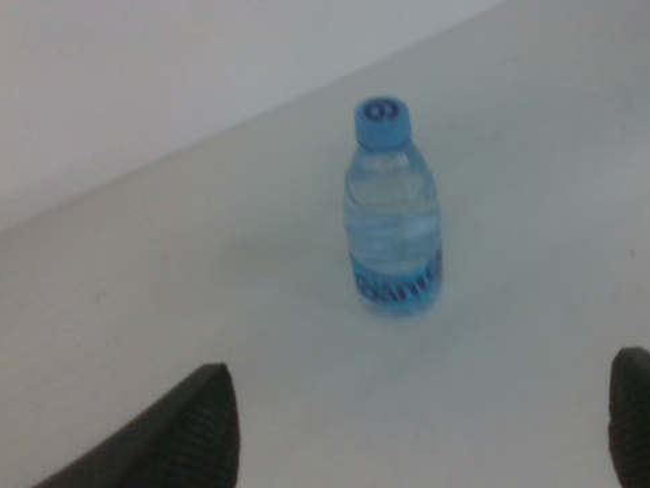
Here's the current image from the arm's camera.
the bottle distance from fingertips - 0.22 metres.
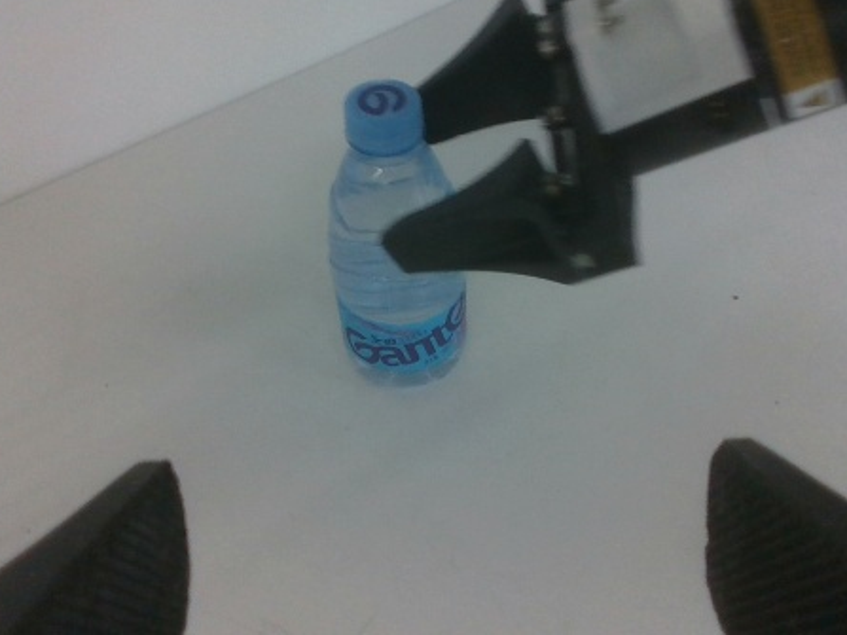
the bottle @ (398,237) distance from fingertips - 0.20 metres.
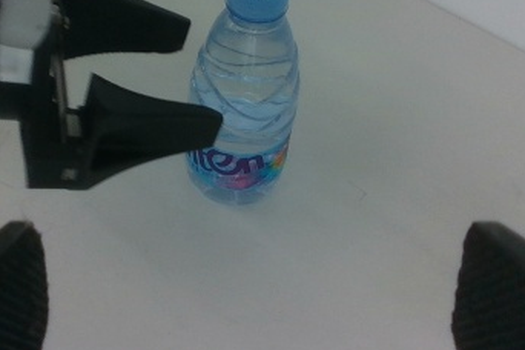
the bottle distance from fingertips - 0.24 metres.
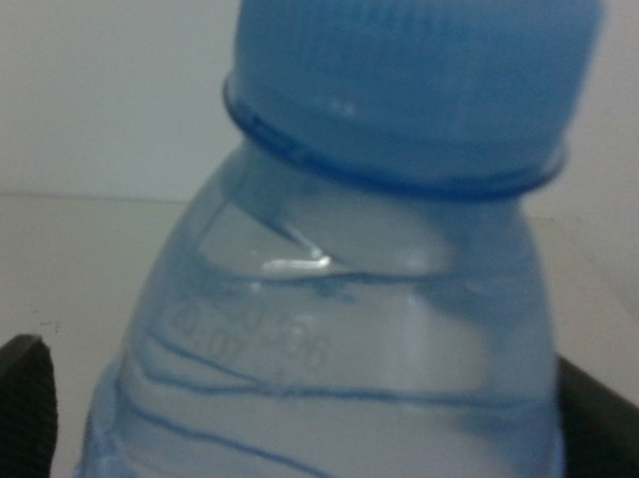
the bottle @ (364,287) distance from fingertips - 0.18 metres.
